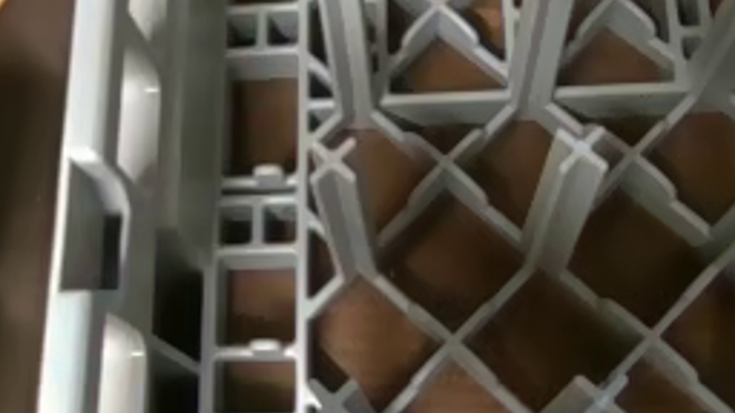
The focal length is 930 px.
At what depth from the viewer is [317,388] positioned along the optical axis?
0.266m

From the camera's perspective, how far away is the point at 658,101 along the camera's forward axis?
0.288 meters

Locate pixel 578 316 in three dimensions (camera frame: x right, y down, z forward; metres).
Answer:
(0.061, 0.033, 0.276)

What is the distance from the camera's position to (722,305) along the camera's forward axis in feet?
0.899

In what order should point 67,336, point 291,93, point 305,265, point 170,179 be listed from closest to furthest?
point 67,336
point 170,179
point 305,265
point 291,93

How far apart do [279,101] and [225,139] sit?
24mm

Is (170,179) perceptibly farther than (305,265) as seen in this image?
No

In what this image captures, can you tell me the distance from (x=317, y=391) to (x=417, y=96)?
0.096 metres

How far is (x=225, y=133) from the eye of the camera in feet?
0.964

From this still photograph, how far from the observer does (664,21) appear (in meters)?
0.296

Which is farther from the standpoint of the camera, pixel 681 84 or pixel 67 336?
pixel 681 84

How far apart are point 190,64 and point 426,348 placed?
0.355 ft

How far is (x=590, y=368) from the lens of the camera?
271 millimetres

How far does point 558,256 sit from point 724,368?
2.34 inches

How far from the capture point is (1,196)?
301mm

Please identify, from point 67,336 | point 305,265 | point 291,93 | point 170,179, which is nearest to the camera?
point 67,336

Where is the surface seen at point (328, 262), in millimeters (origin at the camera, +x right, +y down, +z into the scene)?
(-12, 17, 280)

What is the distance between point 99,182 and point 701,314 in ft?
0.571

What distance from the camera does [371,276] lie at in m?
0.272

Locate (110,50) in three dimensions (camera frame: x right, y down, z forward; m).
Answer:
(-0.059, -0.036, 0.213)

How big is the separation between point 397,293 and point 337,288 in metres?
0.018

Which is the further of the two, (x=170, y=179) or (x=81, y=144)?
(x=170, y=179)

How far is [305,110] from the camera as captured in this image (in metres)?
0.293
